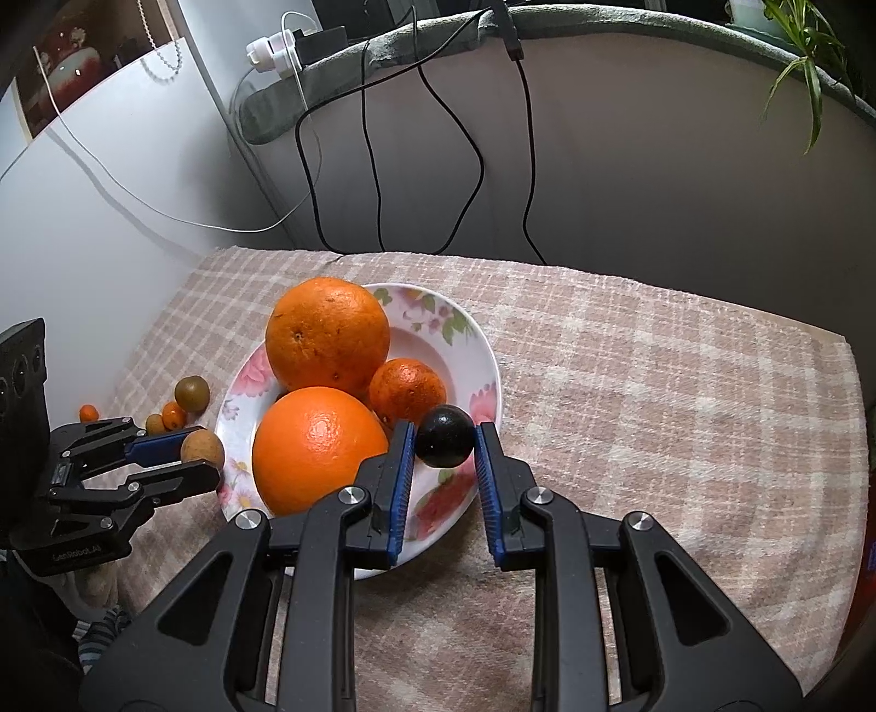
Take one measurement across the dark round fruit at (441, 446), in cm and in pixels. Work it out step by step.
True span ≈ 2.4 cm
Opposite edges: (433, 467), (458, 408)
Span in the image = √((458 - 433)² + (467 - 408)²) = 64 px
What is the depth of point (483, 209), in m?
0.373
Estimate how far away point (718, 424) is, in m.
0.135
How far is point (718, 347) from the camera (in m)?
0.160
